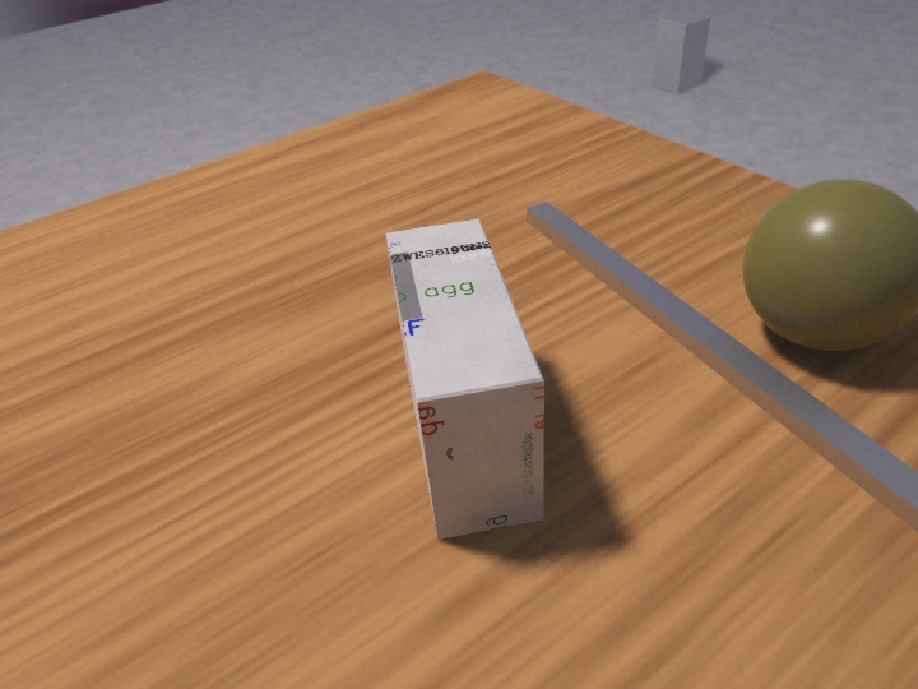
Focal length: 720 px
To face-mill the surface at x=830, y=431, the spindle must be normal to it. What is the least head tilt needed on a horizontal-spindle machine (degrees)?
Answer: 89 degrees
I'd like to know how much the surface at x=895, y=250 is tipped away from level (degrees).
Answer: 50 degrees
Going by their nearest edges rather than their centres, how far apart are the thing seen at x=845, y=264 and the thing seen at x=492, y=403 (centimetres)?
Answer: 10.2 cm
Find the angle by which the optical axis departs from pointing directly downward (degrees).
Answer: 51 degrees
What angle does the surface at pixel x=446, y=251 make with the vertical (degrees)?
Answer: 90 degrees
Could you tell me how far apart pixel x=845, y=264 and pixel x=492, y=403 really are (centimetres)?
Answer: 14.3 cm
